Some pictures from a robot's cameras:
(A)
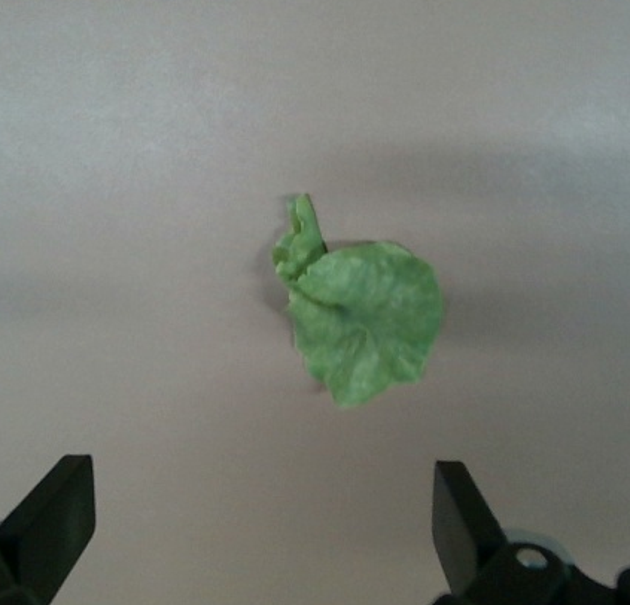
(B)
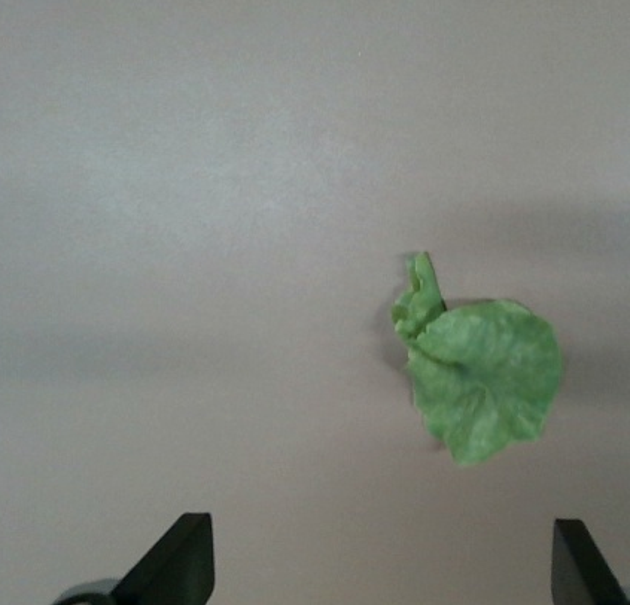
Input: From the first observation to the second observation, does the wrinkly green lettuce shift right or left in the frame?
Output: Right.
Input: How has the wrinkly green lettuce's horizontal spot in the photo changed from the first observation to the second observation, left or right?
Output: Right.
